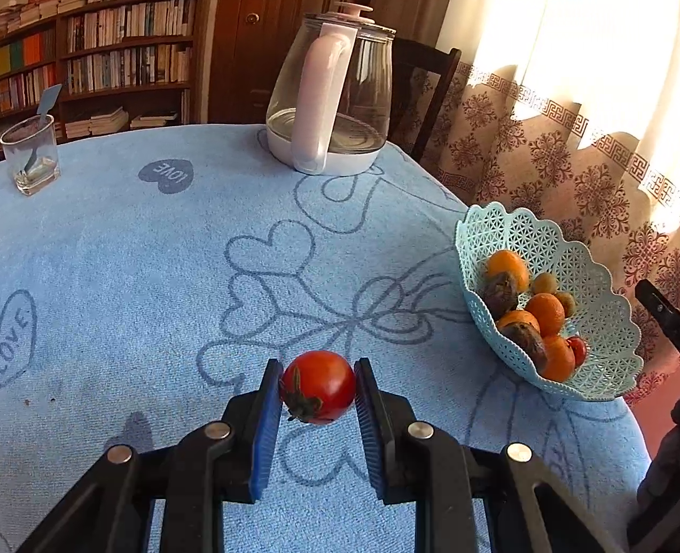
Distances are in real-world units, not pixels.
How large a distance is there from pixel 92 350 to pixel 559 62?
3.342 feet

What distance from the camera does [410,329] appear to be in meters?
0.231

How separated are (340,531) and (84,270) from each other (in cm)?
24.3

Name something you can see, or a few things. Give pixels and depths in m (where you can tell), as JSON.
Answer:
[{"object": "blue tablecloth", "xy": [118, 274], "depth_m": 0.200}, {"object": "white handle", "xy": [328, 96]}, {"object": "small red tomato", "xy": [319, 384], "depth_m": 0.107}, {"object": "pale green lattice basket", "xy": [589, 274], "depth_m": 0.279}, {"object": "spoon", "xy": [49, 99]}]

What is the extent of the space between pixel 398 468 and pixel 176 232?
0.243m

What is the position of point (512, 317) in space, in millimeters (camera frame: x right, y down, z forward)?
(130, 30, 222)

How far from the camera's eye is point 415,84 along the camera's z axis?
1.072 m

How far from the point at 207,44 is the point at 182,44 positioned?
16.6 centimetres

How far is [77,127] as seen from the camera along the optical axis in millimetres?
1252

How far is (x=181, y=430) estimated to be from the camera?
0.144 metres

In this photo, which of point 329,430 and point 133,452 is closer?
point 133,452

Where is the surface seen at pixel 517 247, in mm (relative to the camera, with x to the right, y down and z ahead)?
(188, -31, 310)

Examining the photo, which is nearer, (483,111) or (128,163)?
(128,163)

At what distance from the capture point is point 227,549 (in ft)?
0.347

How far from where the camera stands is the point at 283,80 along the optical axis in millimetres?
344

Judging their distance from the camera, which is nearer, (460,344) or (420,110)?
(460,344)

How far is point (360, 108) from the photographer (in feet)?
1.104

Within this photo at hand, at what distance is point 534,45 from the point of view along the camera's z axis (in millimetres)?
581
